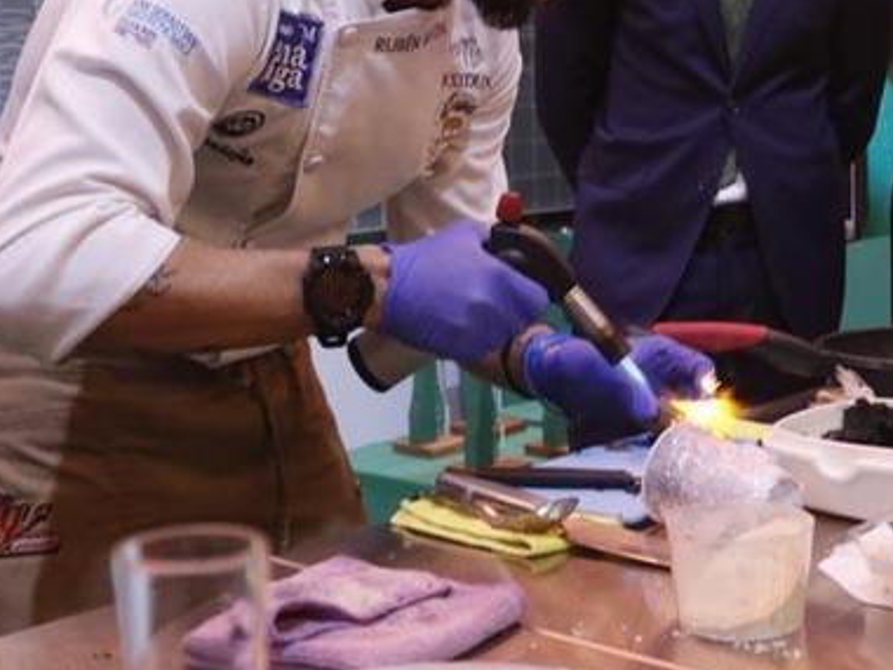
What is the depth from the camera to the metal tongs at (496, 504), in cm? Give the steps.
Opposite edges: (434, 485), (571, 516)
Actual size parallel to the image plane ≈ 12.4 cm
Apparent size = √((571 - 434)² + (516 - 485)²) = 140 px
Focal length ≈ 1550 px
Distance from the camera = focal length × actual size / apparent size = 1550 × 12.4 / 140 = 137.3 cm
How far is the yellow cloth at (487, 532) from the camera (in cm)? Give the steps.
Opposite edges: (396, 510), (566, 549)
Actual size parallel to the image plane ≈ 15.0 cm
Apparent size = √((566 - 396)² + (549 - 510)²) = 174 px
Distance from the camera = focal length × actual size / apparent size = 1550 × 15.0 / 174 = 133.6 cm
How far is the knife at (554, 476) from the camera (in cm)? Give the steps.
Opposite edges: (446, 472), (638, 479)
Actual size parallel to the image plane ≈ 18.1 cm
Apparent size = √((638 - 446)² + (479 - 472)²) = 192 px
Distance from the camera = focal length × actual size / apparent size = 1550 × 18.1 / 192 = 146.1 cm
